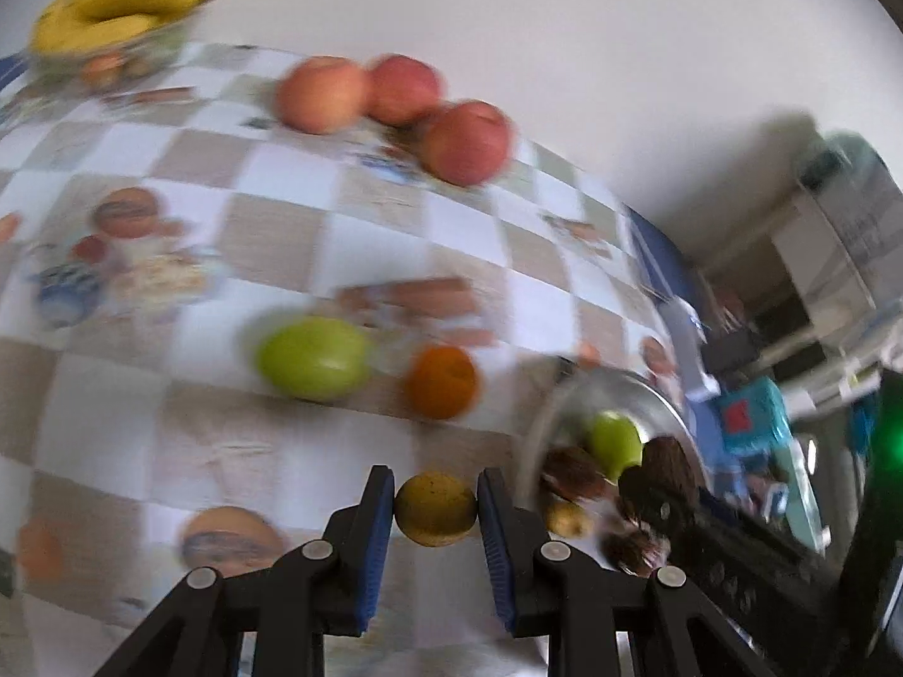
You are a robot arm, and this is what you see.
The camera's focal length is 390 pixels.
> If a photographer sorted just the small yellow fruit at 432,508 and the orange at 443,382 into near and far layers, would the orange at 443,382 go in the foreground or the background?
The background
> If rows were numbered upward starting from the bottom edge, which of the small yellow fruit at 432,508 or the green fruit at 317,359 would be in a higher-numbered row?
The green fruit
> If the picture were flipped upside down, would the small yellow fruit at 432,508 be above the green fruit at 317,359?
Yes
